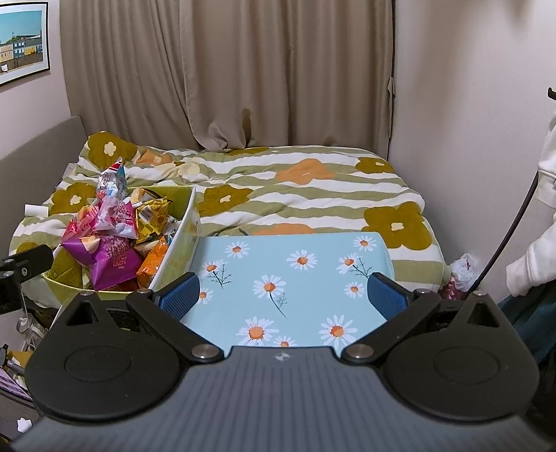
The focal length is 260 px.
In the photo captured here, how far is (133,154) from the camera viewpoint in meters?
1.23

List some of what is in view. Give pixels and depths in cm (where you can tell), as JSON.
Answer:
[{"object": "white sleeve", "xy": [537, 263]}, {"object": "light-blue daisy-print board", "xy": [306, 278], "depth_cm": 49.3}, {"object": "black cable", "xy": [507, 236]}, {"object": "wall", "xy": [471, 102], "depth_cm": 70.3}]

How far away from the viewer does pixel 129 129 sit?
147.0cm

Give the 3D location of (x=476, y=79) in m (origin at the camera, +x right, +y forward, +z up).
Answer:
(0.725, 0.636, 0.525)

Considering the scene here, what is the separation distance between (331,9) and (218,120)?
37.14 inches

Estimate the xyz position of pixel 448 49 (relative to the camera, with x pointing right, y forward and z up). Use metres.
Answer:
(0.713, 0.732, 0.729)

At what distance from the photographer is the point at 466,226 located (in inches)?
33.40

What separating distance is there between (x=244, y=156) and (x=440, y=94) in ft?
3.37

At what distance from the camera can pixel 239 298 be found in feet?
1.50

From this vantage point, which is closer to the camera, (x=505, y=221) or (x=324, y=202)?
(x=505, y=221)

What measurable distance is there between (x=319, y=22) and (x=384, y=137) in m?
0.81

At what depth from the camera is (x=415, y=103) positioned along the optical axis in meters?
1.12

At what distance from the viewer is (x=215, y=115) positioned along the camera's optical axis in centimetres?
142.6

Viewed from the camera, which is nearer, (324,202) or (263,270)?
(263,270)

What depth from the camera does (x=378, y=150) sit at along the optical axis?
61.08 inches

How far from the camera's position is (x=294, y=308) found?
439 mm

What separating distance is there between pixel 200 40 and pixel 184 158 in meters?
0.70

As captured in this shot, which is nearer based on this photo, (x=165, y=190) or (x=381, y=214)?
(x=165, y=190)
